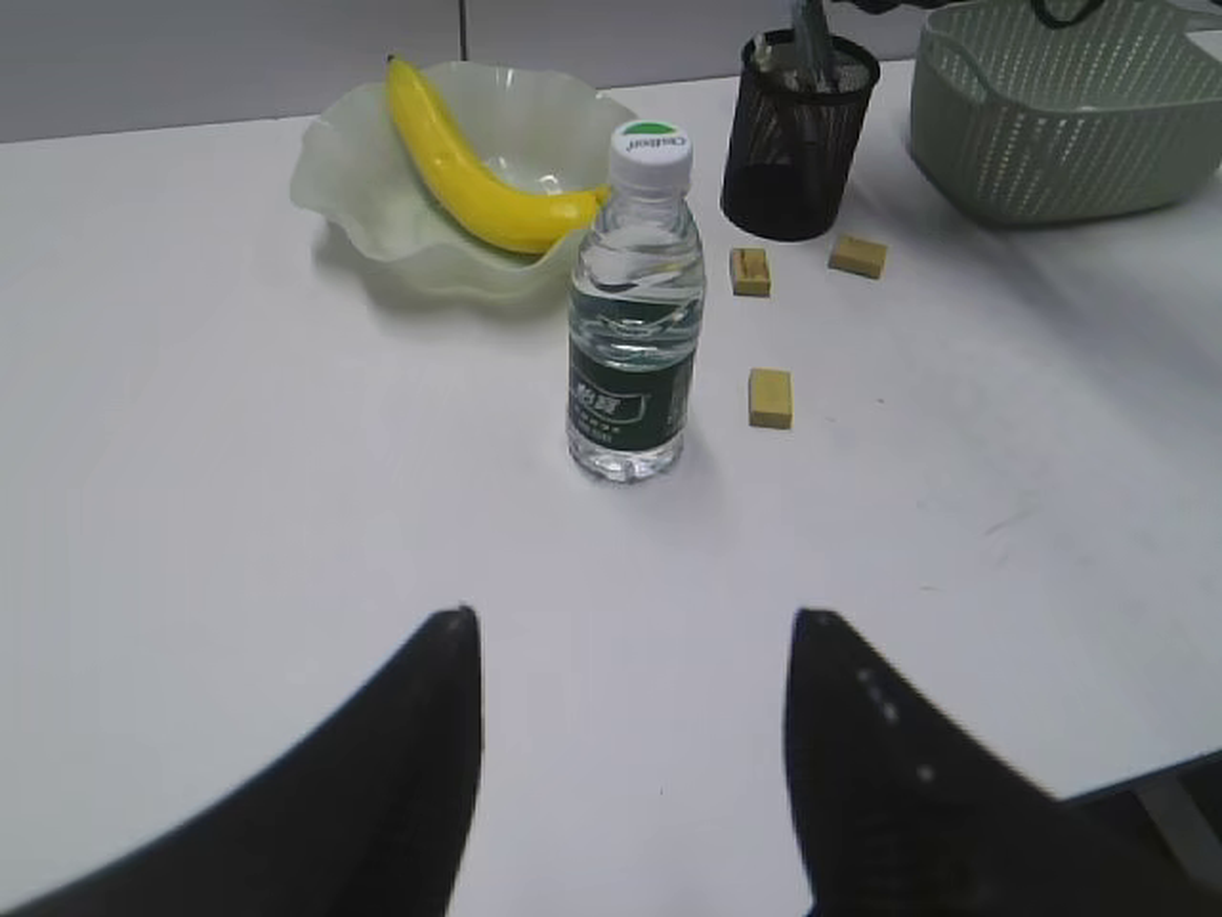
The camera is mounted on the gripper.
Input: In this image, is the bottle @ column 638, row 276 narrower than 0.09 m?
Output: yep
